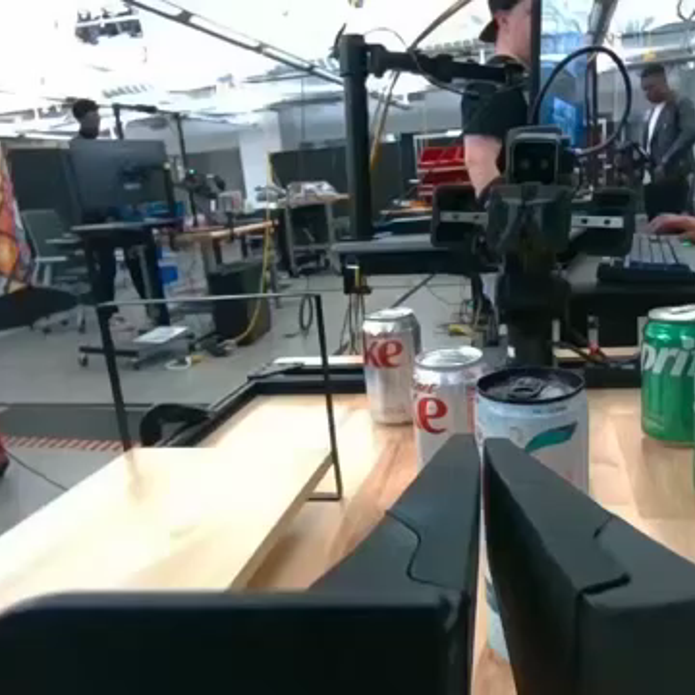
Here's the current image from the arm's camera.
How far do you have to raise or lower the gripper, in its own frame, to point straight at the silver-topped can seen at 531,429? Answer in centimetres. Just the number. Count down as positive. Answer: 7.7
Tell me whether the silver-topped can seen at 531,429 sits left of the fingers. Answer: no
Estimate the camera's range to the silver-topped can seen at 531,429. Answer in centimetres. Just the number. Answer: 29.0
